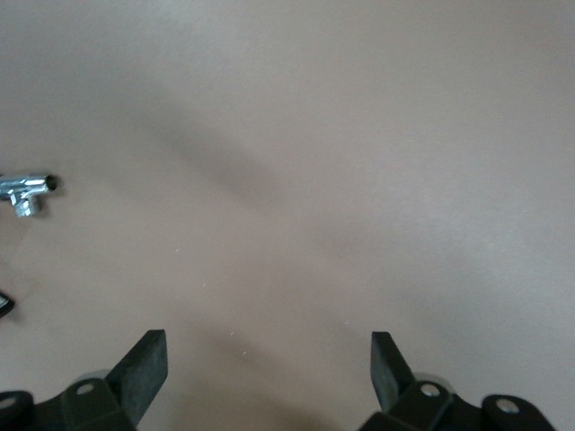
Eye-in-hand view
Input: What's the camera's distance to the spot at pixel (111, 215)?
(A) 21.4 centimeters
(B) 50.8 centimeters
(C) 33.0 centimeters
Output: (C)
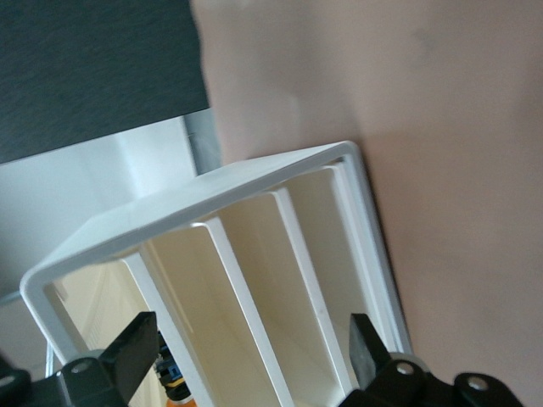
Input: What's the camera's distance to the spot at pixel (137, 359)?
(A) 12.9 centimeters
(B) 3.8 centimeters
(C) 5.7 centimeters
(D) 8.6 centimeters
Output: (A)
